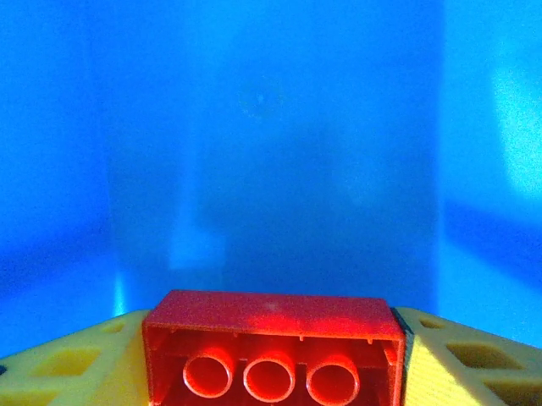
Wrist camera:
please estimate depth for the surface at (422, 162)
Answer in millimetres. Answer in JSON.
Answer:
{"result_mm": 114}
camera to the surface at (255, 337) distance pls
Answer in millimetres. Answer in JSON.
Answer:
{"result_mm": 85}
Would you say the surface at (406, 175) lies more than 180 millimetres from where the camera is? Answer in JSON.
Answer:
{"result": false}
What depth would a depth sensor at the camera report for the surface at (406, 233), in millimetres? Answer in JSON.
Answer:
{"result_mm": 119}
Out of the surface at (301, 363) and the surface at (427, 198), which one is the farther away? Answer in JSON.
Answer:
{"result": "surface at (427, 198)"}
